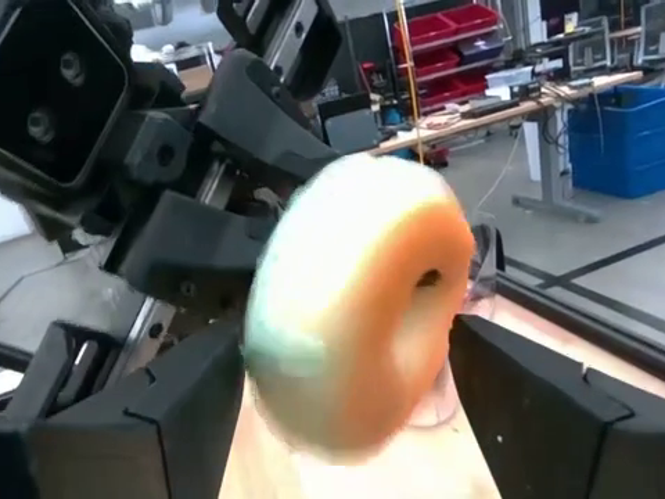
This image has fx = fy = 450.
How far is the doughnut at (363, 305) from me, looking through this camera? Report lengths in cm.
8.6 cm.
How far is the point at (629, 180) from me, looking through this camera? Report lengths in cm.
297.7 cm.
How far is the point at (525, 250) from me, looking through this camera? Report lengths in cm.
267.0 cm.
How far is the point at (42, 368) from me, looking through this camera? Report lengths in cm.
12.5 cm.
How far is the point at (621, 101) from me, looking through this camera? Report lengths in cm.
299.7 cm.
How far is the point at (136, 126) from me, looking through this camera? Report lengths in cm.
13.2 cm.
